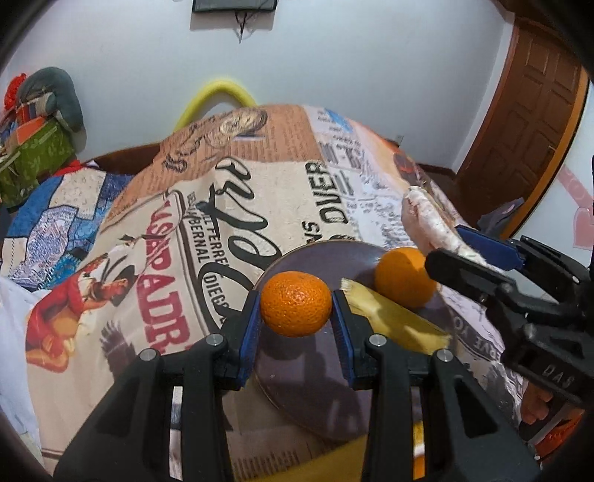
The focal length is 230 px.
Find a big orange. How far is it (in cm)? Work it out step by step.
Location: (296, 301)
Opposite edges: (260, 304), (331, 304)
Size in the image = 331 − 260 = 71 px
Real size ≈ 3.4 cm
Depth = focal length × real size / size in the image = 230 × 3.4 / 71 = 11.0 cm
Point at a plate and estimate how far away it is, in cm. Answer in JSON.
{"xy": [297, 372], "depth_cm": 14.9}
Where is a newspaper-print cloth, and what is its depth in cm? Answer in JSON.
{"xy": [244, 186], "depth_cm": 29.2}
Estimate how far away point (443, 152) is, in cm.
169.8
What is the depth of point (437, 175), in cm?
184.5
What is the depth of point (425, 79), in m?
1.116
